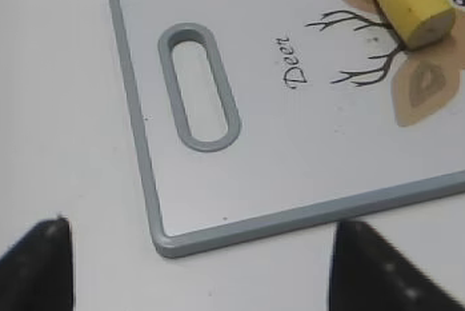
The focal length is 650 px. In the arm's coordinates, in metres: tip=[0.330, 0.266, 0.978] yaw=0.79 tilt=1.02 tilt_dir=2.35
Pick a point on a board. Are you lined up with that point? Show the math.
Board: pixel (292, 156)
Spot straight below the gripper: below the image
Offset right in the image ≈ 0.061 m
Offset up in the image ≈ 0.162 m
Image right, in the arm's axes = (cos(yaw), sin(yaw)) = (cos(0.79), sin(0.79)) = (0.704, 0.710)
Image up, in the arm's axes = (-sin(yaw), cos(yaw)) = (-0.710, 0.704)
Move = offset right * image right + offset up * image up = 0.061 * (0.704, 0.710) + 0.162 * (-0.710, 0.704) = (-0.072, 0.157) m
Goal = tip + move = (0.330, 0.266) + (-0.072, 0.157) = (0.258, 0.423) m
Distance to move = sqrt((-0.072)^2 + 0.157^2) = 0.173 m
Lined up (within 0.02 m)? 0.173 >= 0.02, so no
